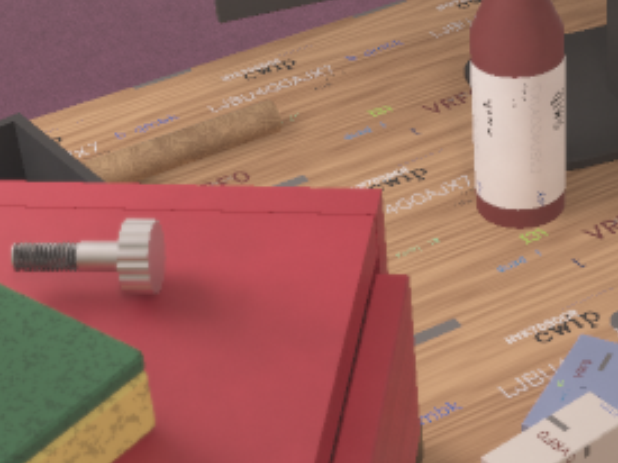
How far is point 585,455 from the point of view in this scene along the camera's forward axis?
73.9 cm

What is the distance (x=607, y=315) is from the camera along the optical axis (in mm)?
944

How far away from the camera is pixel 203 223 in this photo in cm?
54.4

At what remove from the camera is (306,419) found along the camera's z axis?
45.6 cm

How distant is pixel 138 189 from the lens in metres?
0.564

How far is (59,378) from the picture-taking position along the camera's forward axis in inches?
17.20
